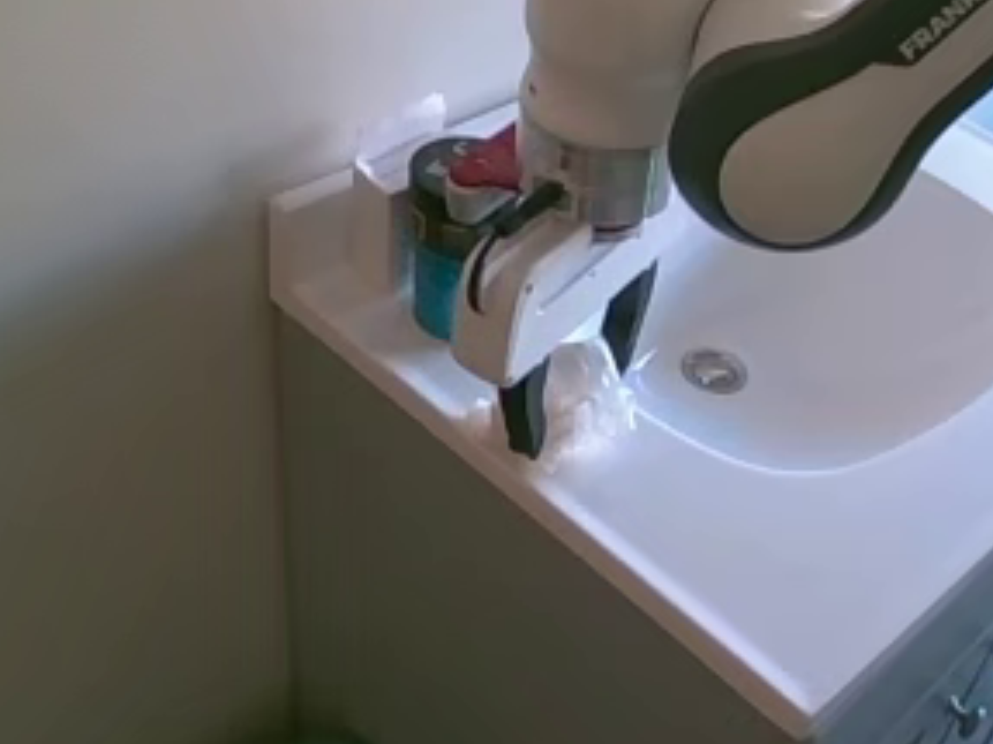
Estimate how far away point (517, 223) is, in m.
0.667
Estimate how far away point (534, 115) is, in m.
0.670
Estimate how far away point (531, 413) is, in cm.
77.8
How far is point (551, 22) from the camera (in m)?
0.628
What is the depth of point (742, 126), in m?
0.553
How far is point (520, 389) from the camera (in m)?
0.766
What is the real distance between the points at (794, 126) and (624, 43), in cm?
11.2
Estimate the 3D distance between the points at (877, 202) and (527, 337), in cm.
20.9
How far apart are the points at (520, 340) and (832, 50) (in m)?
0.234
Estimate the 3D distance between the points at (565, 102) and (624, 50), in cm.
4.5
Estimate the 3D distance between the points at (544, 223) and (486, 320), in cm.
5.7
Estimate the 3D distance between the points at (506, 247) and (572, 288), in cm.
6.2
